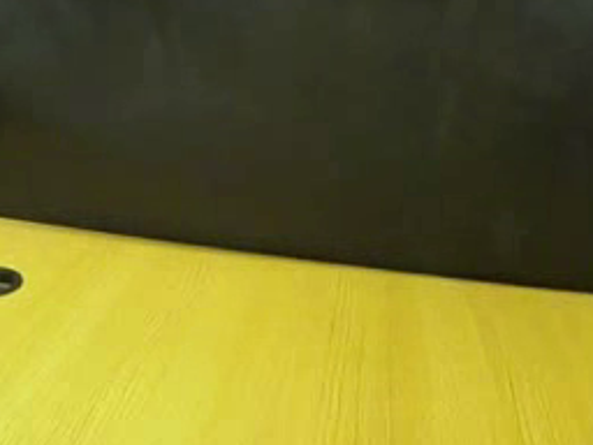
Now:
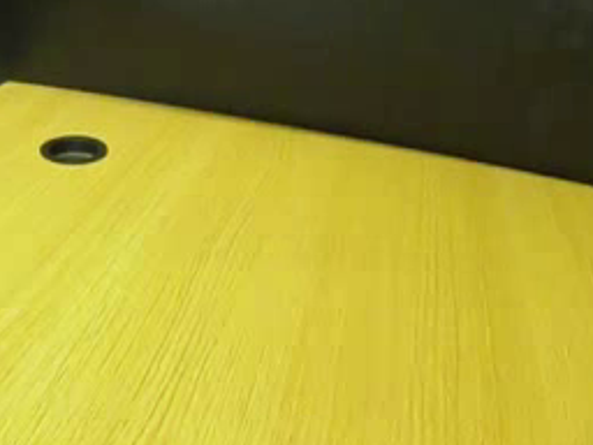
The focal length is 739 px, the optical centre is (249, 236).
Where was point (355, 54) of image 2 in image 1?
[264, 168]
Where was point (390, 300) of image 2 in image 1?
[293, 424]
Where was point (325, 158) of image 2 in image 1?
[240, 275]
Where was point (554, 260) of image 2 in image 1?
[473, 368]
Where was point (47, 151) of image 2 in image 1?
out of view
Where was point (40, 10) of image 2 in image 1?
out of view
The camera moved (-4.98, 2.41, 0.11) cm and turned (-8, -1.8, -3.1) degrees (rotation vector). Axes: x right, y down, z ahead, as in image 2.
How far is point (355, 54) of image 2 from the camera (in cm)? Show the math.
Same point in image 1: (264, 168)
Lens distortion: too large to triangulate
Depth ≈ 57.9 cm
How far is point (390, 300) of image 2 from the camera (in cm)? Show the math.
Same point in image 1: (293, 424)
Lens distortion: too large to triangulate
Depth ≈ 43.5 cm
